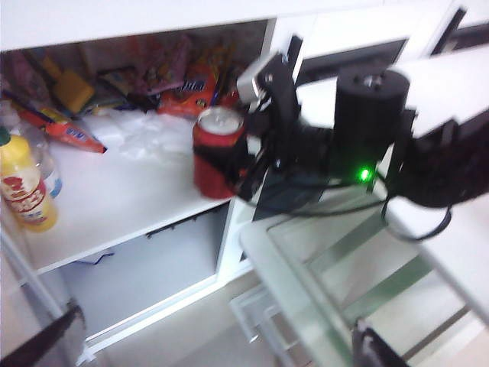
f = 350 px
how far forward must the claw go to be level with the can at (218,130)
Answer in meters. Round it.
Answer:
0.31 meters
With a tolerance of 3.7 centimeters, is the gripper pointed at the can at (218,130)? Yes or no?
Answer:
No
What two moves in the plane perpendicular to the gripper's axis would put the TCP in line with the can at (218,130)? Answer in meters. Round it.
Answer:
Left: 0.03 meters and down: 0.06 meters
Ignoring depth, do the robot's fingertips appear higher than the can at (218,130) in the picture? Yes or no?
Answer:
No
